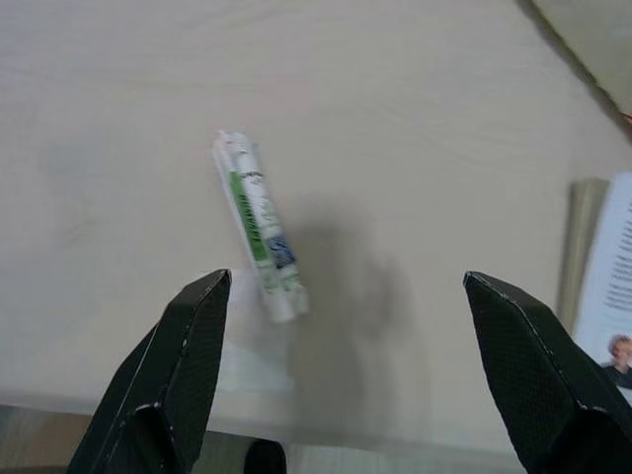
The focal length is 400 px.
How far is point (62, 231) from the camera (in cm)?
28.7
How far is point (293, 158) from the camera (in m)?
0.297
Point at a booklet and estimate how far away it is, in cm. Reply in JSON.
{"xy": [607, 297], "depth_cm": 25.2}
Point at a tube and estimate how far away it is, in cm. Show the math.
Pixel: (259, 224)
Edge pixels: (227, 132), (293, 319)
Size in the image = sqrt((293 - 227)**2 + (319 - 132)**2) = 198 px
True size ~ 14.6 cm
Depth = focal length * true size / size in the image = 400 * 14.6 / 198 = 29.5 cm
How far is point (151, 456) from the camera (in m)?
0.067
